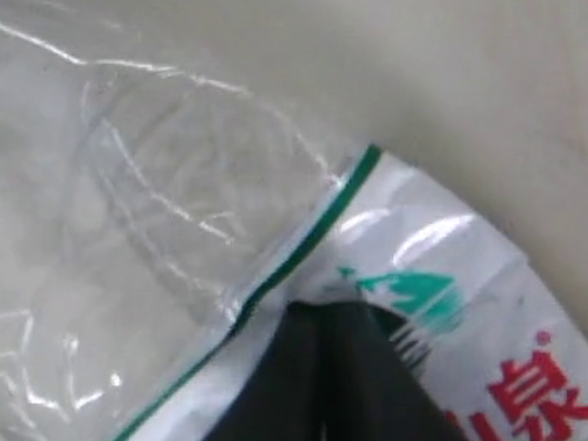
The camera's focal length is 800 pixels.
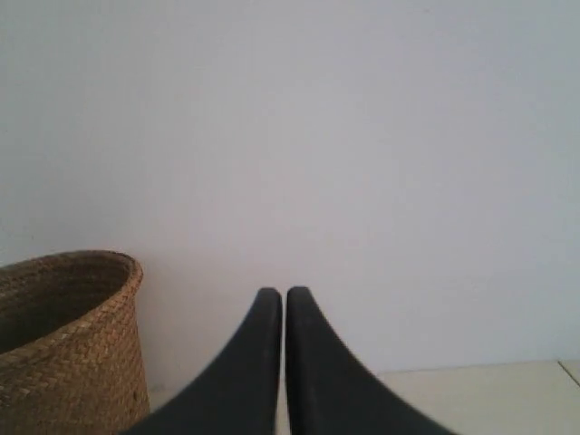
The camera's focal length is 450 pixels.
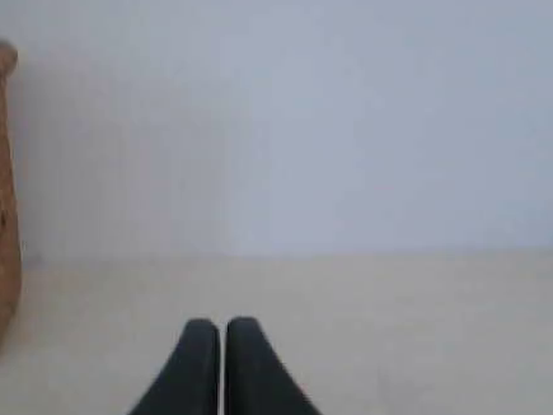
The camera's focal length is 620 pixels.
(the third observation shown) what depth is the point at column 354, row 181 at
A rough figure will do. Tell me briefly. Roughly 678 millimeters from the viewpoint.
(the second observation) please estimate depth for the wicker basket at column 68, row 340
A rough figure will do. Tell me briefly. Approximately 416 millimeters.
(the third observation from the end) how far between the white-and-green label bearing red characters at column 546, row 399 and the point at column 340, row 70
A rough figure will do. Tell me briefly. It's about 50 millimeters.
